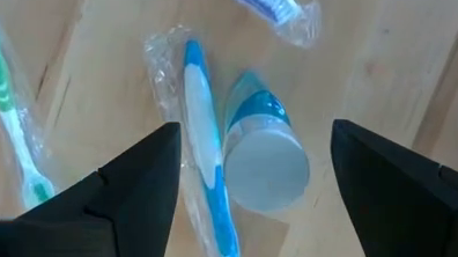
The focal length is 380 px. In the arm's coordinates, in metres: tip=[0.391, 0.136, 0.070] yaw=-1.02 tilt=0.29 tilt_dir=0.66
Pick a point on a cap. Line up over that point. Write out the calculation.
Cap: pixel (263, 166)
Where the gripper would land: (264, 141)
Gap right in the picture ≈ -0.001 m
Gap up in the picture ≈ -0.004 m
Picture right, in the arm's axes = (cos(yaw), sin(yaw)) = (cos(-1.02), sin(-1.02)) = (0.523, -0.852)
Picture up, in the arm's axes = (-sin(yaw), cos(yaw)) = (0.852, 0.523)
Move = gap right * picture right + gap up * picture up = -0.001 * (0.523, -0.852) + (-0.004) * (0.852, 0.523) = (-0.004, -0.001) m
Goal = tip + move = (0.391, 0.136) + (-0.004, -0.001) = (0.387, 0.135) m
Distance to move = sqrt((-0.004)^2 + (-0.001)^2) = 0.004 m
Lined up to begin with (within 0.02 m)? 0.004 < 0.02, so yes
